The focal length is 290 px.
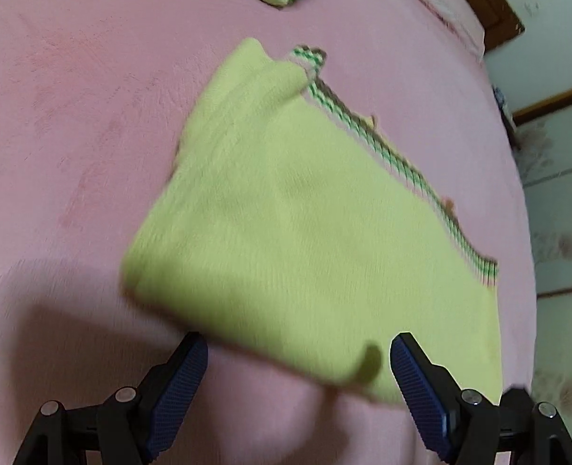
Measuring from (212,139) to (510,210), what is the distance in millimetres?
580

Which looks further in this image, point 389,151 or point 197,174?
point 389,151

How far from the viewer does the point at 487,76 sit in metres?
1.02

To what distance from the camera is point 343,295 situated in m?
0.13

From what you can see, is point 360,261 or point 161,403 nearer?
point 161,403

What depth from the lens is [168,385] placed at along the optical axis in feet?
0.23

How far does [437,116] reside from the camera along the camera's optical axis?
0.32 meters

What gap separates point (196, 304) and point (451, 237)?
21.9 cm

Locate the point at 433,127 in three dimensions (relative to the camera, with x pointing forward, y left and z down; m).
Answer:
(0.297, -0.172, -0.129)

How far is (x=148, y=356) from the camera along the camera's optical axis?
0.09m

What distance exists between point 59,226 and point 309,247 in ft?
0.34

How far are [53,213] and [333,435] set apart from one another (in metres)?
0.16

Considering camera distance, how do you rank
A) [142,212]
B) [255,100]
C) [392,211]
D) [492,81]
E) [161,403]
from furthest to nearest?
[492,81], [392,211], [255,100], [142,212], [161,403]

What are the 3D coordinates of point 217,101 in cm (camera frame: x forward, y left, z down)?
(12.8, 3.3, -6.4)

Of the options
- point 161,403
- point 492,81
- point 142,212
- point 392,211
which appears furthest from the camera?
point 492,81

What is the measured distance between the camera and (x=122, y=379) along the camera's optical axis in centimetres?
7.9

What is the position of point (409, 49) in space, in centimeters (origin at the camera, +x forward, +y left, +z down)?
(37.3, -19.3, -30.2)

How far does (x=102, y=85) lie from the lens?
0.10 m

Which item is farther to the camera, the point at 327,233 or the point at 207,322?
the point at 327,233

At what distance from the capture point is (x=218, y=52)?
0.469ft

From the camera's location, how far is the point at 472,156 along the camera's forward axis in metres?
0.37

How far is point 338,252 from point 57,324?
12.7 centimetres

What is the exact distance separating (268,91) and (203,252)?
93 millimetres
